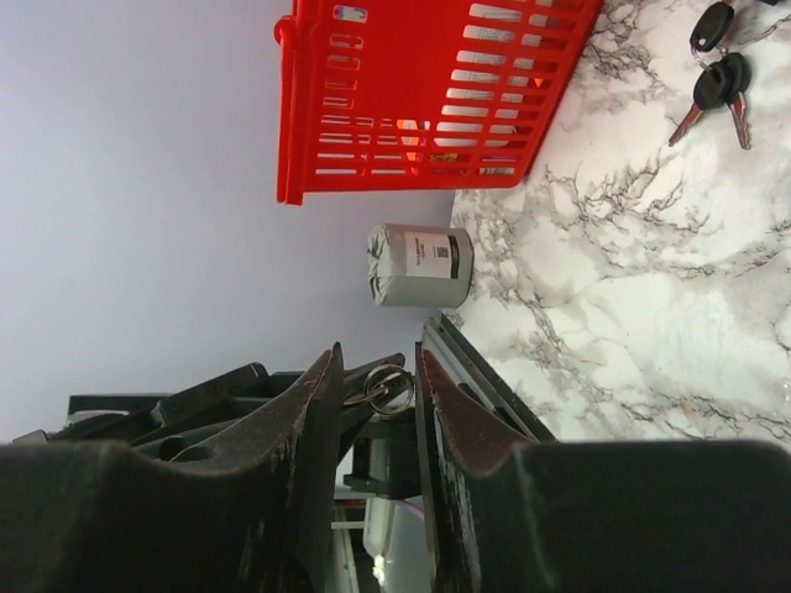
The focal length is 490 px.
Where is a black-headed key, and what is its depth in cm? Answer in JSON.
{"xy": [734, 62], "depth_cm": 25.5}
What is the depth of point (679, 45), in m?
0.303
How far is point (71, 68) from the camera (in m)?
0.577
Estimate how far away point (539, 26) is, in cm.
38.0
